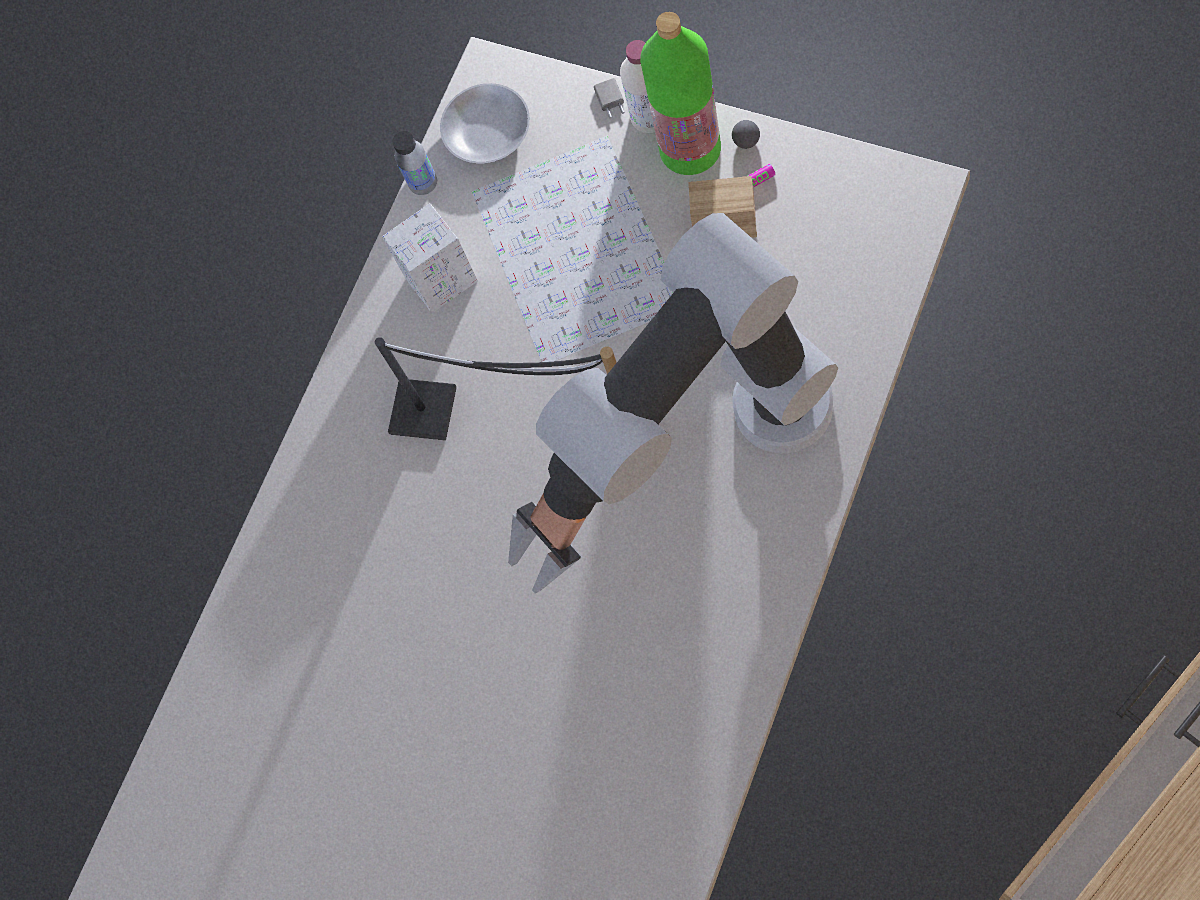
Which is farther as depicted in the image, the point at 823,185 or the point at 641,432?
the point at 823,185

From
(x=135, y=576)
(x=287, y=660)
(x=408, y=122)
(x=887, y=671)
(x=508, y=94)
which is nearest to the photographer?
(x=287, y=660)

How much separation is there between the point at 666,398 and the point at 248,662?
776 millimetres

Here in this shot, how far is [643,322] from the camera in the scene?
7.776 ft

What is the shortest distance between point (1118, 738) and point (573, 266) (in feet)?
3.880

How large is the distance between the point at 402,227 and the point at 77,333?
1222 millimetres

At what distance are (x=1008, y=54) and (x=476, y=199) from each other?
1.263 metres

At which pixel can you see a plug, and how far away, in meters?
(609, 95), 2.484 meters

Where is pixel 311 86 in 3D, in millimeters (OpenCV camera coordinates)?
(-569, -717, 3419)

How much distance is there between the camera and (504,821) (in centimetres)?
216.1

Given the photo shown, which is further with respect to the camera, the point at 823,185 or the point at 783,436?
the point at 823,185

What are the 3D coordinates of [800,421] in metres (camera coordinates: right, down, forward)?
(0.261, -0.037, 2.252)

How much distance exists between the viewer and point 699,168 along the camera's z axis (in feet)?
7.958

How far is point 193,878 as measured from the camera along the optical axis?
7.188ft

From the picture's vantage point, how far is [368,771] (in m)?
2.207

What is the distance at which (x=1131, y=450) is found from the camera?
2.935 m

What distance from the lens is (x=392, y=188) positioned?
10.869ft

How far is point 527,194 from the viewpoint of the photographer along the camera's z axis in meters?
2.464
